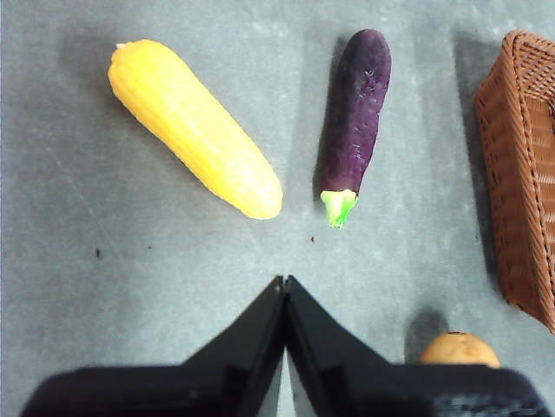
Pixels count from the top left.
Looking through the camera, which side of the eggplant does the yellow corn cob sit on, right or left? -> Left.
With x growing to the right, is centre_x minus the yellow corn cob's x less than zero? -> No.
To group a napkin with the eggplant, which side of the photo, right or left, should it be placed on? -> Right.
